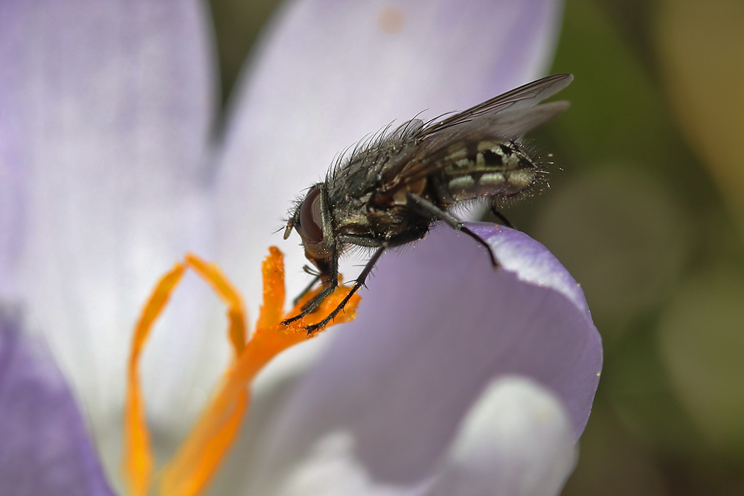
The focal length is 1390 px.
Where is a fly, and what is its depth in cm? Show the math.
Pixel: (420, 184)
Endpoints: (284, 322), (572, 79)
Apparent span = √((572 − 284)² + (322 − 79)²) = 377 px
Actual span ≈ 1.1 cm
Depth = focal length × actual span / apparent span = 1390 × 1.1 / 377 = 4.1 cm
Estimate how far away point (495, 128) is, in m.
0.04
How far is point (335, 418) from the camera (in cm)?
4.8
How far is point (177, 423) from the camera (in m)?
0.05
